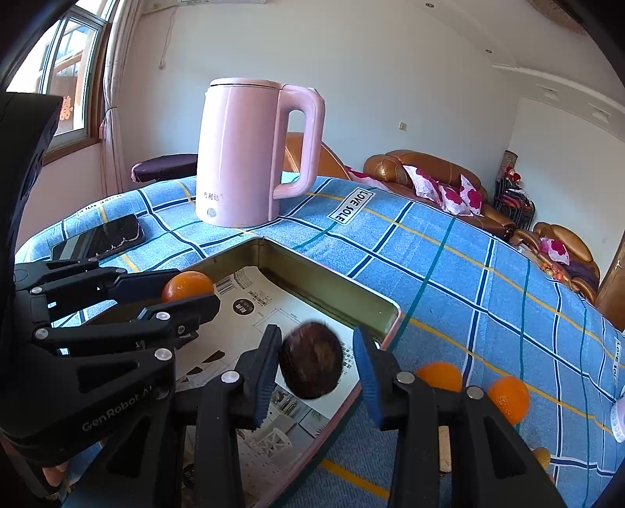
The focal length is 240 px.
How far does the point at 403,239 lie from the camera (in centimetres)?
32.6

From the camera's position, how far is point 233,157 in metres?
0.282

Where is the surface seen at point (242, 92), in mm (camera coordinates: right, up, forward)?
(-92, 223, 234)

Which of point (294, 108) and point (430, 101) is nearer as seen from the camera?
point (294, 108)

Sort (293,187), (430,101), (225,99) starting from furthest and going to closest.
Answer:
(430,101), (293,187), (225,99)

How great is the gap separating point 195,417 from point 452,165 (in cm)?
326.8

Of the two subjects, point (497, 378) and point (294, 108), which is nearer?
point (497, 378)

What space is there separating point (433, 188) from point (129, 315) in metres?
2.325

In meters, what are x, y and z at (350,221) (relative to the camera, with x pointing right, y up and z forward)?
(0.054, 0.072, 0.354)

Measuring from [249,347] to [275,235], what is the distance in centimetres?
18.5

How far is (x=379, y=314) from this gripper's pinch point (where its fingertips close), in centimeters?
7.5

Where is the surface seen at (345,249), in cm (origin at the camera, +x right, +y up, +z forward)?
(3.9, 2.5, 31.0)

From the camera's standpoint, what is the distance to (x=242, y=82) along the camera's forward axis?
22.5cm

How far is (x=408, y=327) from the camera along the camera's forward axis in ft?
0.705

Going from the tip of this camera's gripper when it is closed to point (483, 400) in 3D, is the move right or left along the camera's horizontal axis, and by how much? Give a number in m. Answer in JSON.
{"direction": "right", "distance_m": 0.054}

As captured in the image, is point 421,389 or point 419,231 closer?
point 421,389

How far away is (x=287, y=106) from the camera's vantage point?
26.5 centimetres

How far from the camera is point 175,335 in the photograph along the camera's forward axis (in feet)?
0.320

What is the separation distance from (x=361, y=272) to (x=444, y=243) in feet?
0.485

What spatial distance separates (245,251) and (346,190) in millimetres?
248

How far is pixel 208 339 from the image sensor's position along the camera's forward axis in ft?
0.556

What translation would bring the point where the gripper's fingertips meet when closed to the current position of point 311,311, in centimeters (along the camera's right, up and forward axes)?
(-0.4, -0.1, 8.5)

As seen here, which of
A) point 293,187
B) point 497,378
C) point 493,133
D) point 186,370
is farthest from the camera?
point 493,133

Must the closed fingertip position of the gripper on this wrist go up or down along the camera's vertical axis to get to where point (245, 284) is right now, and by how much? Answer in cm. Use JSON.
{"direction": "up", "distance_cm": 2.1}

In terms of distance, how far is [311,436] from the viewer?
0.122 m

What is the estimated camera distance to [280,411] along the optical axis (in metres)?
0.134

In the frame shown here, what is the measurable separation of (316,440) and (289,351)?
4.4 cm
